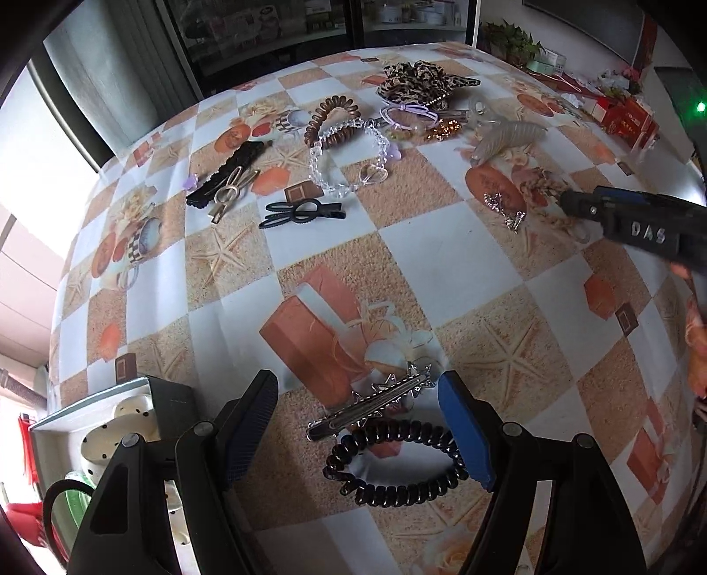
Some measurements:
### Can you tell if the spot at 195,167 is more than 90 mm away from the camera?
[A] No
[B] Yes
[B] Yes

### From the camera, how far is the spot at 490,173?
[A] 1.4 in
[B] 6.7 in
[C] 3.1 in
[B] 6.7 in

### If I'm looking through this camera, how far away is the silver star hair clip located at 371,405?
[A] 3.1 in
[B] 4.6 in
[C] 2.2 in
[B] 4.6 in

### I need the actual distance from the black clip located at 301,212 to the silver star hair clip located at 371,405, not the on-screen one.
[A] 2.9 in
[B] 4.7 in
[B] 4.7 in

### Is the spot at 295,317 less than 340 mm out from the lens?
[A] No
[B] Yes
[B] Yes

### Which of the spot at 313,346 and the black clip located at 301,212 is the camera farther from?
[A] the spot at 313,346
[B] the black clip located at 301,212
[B] the black clip located at 301,212

